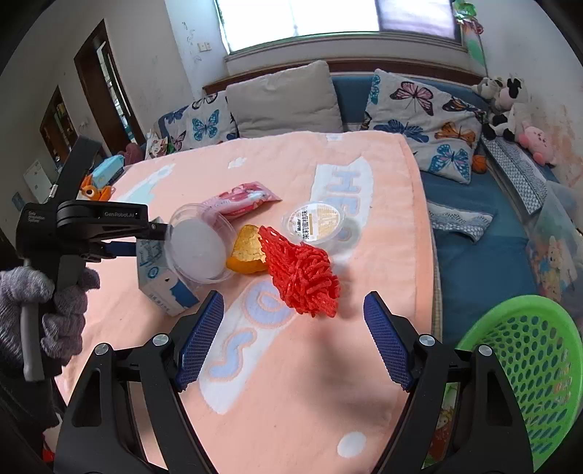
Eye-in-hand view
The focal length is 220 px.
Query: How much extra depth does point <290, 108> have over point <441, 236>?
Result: 406 millimetres
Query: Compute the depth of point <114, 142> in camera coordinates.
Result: 1952 millimetres
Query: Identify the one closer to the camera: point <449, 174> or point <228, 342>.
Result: point <228, 342>
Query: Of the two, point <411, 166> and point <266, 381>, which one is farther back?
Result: point <411, 166>
